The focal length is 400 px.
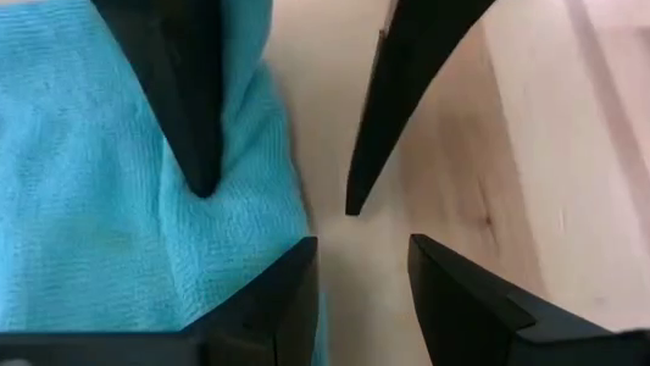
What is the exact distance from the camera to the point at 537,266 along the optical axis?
0.129 metres

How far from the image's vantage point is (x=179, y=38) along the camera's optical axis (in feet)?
0.315

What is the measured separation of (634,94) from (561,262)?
0.083 meters

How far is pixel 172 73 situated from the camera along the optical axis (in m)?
0.096

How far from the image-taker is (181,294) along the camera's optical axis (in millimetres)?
116

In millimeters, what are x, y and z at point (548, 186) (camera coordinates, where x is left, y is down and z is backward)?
(-80, 1, -141)

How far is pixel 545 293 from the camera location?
0.126 meters

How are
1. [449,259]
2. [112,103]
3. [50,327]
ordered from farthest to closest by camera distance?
[112,103] → [50,327] → [449,259]

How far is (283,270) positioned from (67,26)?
0.133m

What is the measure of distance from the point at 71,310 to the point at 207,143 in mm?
65

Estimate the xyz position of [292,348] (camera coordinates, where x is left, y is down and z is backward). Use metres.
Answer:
(0.006, 0.029, -0.068)

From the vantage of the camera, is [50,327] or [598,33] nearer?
[50,327]

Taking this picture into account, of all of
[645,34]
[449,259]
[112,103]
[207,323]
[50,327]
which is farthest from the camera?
[645,34]

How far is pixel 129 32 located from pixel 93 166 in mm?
60

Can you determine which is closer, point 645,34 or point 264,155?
point 264,155

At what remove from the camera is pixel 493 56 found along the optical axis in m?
0.165

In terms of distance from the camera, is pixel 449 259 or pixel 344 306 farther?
pixel 344 306

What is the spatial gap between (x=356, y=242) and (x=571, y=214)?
0.076 meters

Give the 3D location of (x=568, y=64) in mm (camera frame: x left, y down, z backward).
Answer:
(-102, -50, -164)

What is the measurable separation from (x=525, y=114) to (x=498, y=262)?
62 mm

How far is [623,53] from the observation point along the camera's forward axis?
16.6cm

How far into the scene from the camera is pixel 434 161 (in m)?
0.145

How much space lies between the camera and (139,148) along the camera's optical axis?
133mm
